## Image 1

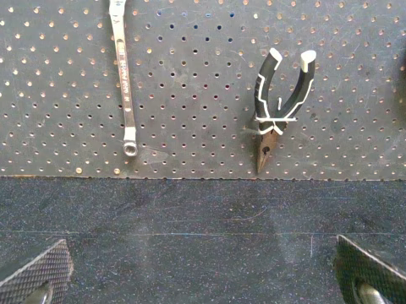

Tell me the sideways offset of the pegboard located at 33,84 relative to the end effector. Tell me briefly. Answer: From here, 20.7 centimeters left.
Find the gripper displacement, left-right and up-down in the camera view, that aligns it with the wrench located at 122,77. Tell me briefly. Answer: 9.7 centimeters left and 1.3 centimeters up.
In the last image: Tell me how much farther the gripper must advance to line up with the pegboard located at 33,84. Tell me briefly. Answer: About 23.9 centimeters, forward only.
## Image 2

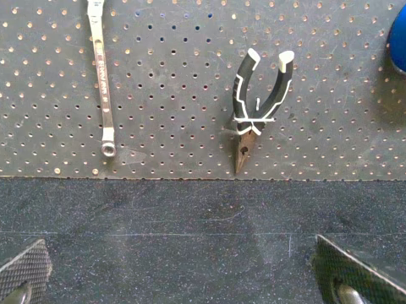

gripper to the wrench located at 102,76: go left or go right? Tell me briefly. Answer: Pretty sure it's left.
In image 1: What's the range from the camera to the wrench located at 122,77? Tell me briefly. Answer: It's 30.7 centimeters away.
